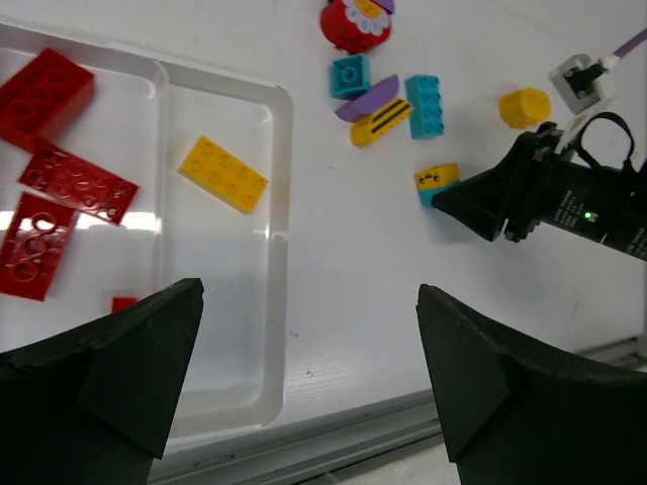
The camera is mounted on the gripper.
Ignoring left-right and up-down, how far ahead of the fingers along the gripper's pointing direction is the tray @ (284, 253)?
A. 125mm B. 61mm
A
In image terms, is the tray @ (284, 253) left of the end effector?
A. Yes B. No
A
